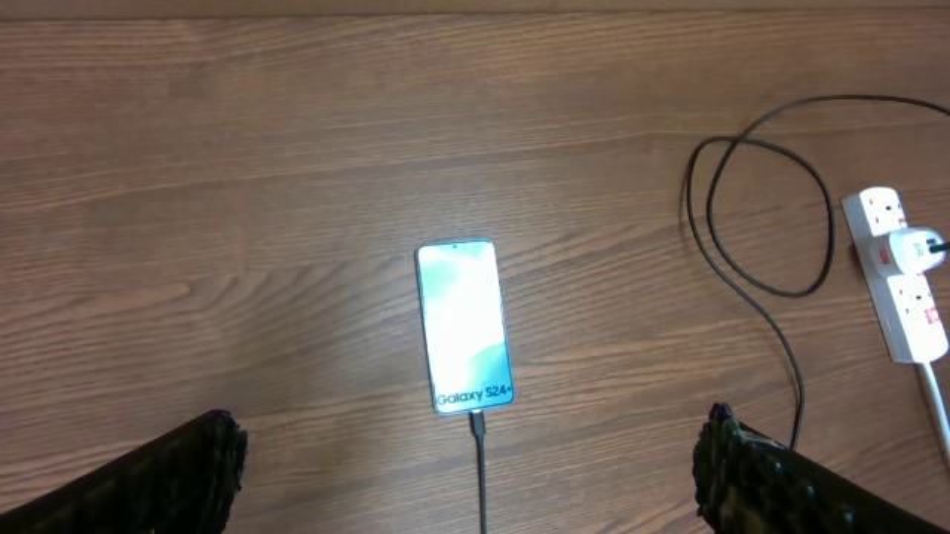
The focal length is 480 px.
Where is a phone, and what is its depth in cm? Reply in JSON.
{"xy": [456, 266], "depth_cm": 46.2}
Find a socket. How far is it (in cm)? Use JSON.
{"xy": [906, 304], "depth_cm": 54.8}
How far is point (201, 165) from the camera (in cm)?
43.8
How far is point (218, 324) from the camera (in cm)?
41.7
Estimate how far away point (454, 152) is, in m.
0.492
